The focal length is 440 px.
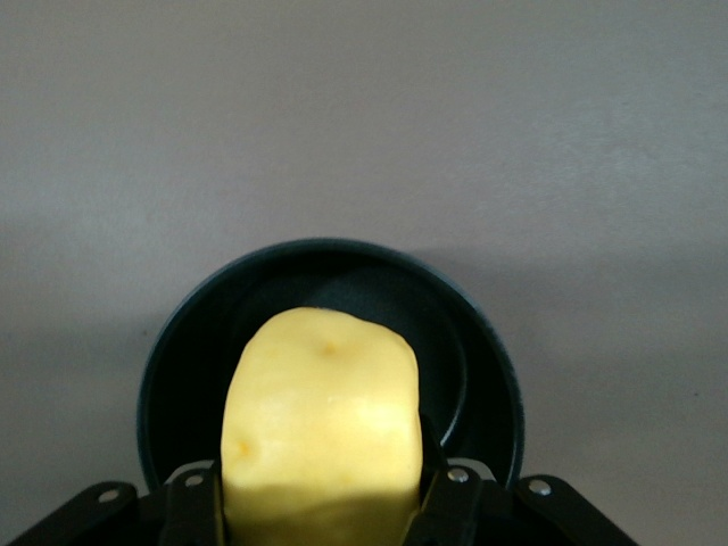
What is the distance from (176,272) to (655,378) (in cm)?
30.6

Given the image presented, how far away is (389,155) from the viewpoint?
26.8 cm

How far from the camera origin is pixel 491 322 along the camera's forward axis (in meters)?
0.271

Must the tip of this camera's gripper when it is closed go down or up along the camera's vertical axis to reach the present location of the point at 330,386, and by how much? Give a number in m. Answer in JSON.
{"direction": "up", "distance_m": 0.031}

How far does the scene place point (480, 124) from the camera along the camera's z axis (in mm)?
265

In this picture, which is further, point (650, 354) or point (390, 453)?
point (650, 354)

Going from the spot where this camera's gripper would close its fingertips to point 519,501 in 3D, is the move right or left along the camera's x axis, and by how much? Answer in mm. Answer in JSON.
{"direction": "right", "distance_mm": 48}

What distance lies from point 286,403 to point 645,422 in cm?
25.8

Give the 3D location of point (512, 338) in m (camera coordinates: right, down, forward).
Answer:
(0.090, 0.039, 0.271)

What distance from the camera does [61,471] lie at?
290mm

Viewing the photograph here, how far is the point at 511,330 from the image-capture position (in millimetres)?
270

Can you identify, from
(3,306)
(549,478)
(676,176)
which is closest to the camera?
(549,478)

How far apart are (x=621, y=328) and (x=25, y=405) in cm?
38.6

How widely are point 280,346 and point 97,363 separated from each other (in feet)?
0.744

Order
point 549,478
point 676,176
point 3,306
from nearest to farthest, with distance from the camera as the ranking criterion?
point 549,478 → point 676,176 → point 3,306

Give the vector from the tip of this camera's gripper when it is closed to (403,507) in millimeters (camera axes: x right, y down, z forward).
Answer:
(20, -1, -54)

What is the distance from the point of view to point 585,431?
0.893 ft

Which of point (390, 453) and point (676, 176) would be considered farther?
point (676, 176)

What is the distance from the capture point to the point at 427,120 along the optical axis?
10.47 inches

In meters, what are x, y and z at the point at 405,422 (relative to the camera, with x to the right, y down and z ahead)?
(0.010, 0.038, 0.114)

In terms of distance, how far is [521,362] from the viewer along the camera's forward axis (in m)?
0.271

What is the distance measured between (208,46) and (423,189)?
159 millimetres

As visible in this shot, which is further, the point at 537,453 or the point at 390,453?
the point at 537,453

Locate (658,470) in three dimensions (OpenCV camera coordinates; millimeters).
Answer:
(182, 122, 272)

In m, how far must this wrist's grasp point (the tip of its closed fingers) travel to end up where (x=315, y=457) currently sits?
0.059

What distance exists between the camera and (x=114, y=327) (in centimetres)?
28.2

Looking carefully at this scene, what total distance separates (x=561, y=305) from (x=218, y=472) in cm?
22.1
